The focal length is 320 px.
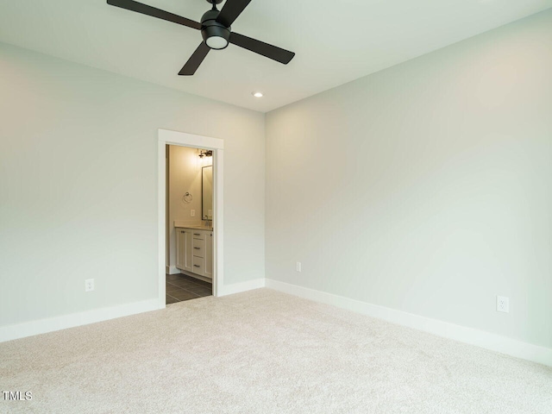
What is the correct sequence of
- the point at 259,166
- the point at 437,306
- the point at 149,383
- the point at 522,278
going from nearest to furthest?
the point at 149,383
the point at 522,278
the point at 437,306
the point at 259,166

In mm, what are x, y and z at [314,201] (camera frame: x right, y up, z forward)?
(472, 69, 3922)

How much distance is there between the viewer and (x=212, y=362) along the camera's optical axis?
2.31 meters

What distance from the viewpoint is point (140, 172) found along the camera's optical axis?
3.44 m

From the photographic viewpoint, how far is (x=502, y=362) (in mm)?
2314

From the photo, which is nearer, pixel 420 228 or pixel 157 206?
pixel 420 228

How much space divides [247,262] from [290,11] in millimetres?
3066

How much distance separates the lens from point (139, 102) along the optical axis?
11.3 ft

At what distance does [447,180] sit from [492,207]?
411 millimetres

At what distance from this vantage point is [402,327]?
3.01 metres

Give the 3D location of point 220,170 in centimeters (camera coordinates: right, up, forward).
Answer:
(-72, 47, 412)

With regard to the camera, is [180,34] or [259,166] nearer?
[180,34]

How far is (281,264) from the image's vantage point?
4352 mm

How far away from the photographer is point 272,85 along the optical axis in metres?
3.60

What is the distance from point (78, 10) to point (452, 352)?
3750 mm

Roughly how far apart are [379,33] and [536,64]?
3.78 feet

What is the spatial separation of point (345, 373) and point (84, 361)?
73.3 inches

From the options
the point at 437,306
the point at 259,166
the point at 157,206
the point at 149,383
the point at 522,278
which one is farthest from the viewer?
the point at 259,166

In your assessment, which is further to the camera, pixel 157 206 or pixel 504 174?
pixel 157 206

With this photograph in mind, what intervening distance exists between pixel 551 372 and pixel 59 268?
3.99m

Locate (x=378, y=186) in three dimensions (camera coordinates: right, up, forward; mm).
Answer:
(1050, 208, 3279)

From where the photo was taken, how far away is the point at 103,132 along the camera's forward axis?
320 centimetres

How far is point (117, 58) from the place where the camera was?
116 inches
